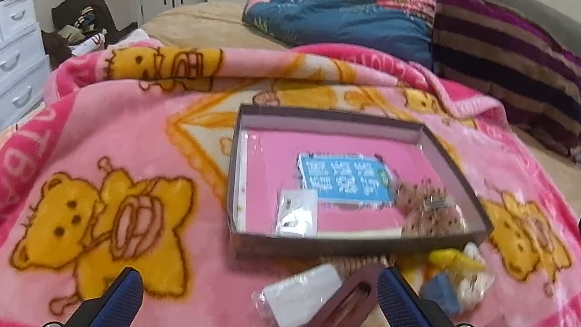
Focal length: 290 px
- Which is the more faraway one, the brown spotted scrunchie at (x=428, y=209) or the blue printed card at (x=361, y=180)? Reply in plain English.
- It would be the blue printed card.
